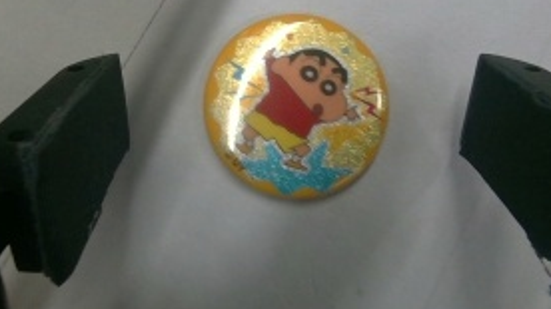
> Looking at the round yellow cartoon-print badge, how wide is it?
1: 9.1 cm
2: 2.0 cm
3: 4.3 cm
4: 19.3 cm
3
